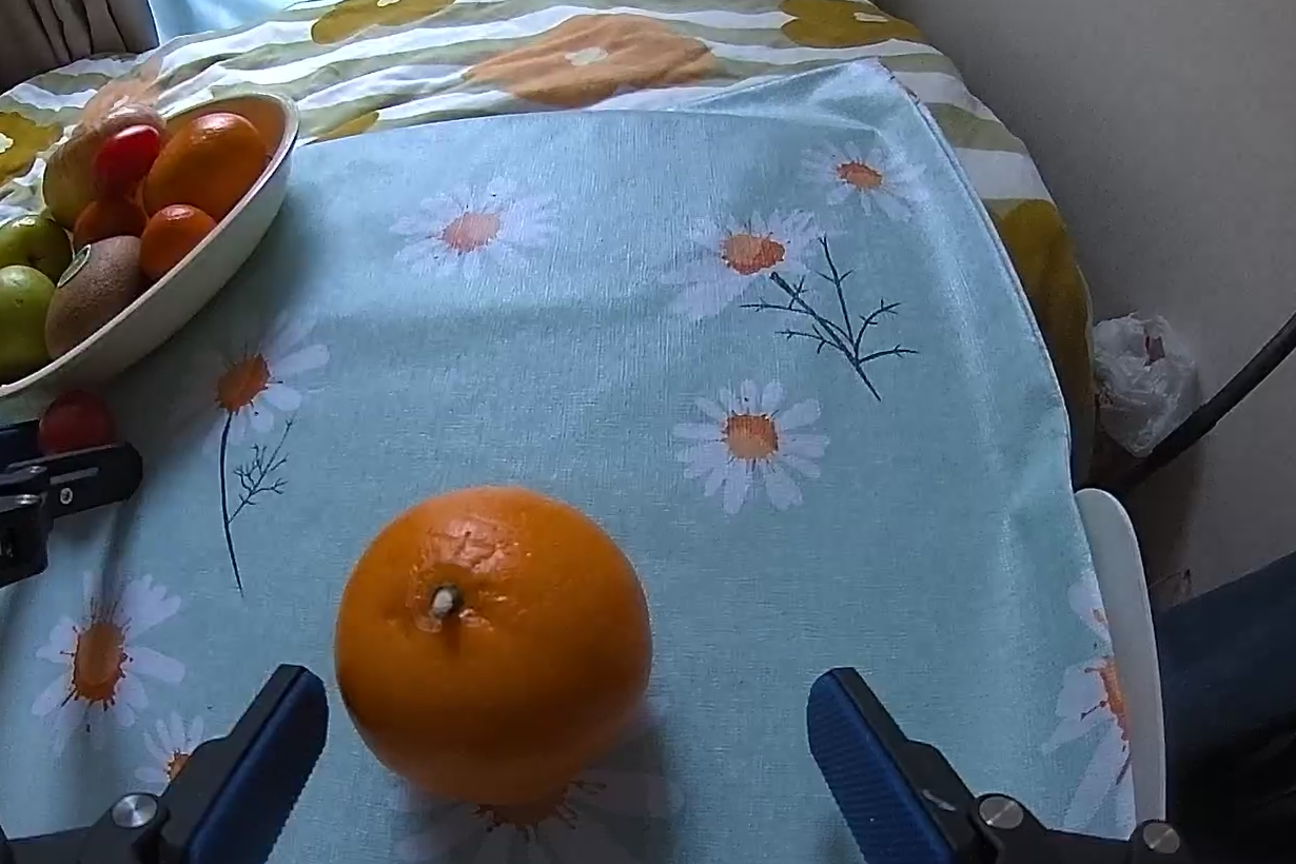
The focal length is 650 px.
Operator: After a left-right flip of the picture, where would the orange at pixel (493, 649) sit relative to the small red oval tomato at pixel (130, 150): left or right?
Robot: Left.
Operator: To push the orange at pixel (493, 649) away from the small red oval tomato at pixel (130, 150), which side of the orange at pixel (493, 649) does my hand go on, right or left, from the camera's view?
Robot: Left.
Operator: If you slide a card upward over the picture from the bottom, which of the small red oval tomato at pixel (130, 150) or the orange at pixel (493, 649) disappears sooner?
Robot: The orange.
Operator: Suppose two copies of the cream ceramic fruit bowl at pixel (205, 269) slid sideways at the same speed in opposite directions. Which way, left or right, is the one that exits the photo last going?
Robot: Right.
